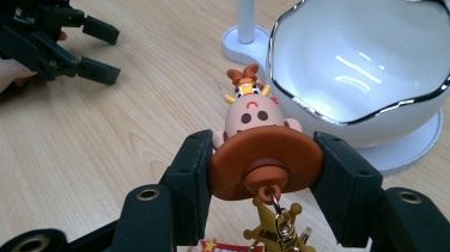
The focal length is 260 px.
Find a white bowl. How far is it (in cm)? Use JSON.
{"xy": [365, 59], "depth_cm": 24.2}
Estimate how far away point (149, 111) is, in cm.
28.3
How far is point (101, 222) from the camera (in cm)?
21.9
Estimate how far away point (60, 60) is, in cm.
26.4
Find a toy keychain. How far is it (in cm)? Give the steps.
Position in the image: (267, 158)
Edge pixels: (209, 170), (316, 178)
Span in the image = √((316 - 209)² + (178 - 170)²) = 107 px
Real span ≈ 4.0 cm
Depth = focal length · real span / span in the image = 260 · 4.0 / 107 = 9.7 cm
